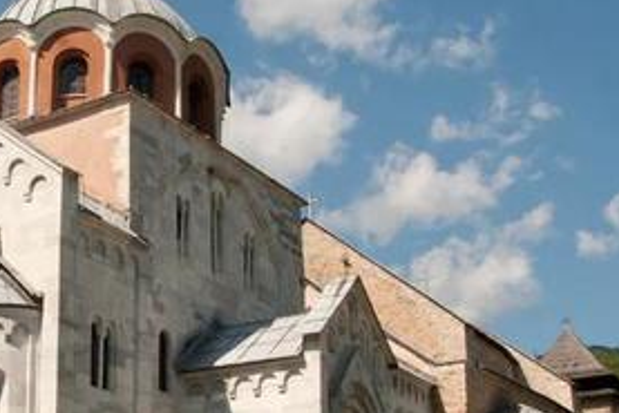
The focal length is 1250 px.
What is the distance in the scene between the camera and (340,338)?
94.9ft

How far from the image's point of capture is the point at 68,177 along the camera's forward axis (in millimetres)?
25802

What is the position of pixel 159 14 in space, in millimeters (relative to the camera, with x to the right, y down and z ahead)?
(-3836, -4916, 32224)

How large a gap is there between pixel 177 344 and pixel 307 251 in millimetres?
14211

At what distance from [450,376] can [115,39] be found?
1451 centimetres

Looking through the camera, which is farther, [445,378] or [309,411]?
[445,378]

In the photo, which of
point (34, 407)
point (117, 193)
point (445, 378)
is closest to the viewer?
point (34, 407)

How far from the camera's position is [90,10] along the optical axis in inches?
1216

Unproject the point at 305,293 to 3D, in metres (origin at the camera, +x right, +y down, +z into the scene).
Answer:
(-0.13, 2.54, 36.66)

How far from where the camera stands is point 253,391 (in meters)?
27.7

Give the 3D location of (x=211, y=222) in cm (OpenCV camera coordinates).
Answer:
(-247, 39, 3146)

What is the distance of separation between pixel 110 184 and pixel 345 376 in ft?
22.6

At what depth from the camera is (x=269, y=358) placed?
27563mm

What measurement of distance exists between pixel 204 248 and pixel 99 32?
19.4 feet

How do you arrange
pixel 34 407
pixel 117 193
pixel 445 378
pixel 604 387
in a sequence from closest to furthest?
pixel 34 407 < pixel 117 193 < pixel 445 378 < pixel 604 387

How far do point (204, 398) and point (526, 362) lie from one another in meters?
18.5

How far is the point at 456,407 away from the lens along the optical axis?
122 feet

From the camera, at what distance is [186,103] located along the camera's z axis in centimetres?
3269

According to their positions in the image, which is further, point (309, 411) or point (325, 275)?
point (325, 275)

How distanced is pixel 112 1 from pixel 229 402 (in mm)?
10964

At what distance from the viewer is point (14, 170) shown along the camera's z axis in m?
26.5

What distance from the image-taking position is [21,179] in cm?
2634

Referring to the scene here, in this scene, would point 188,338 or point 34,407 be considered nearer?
point 34,407
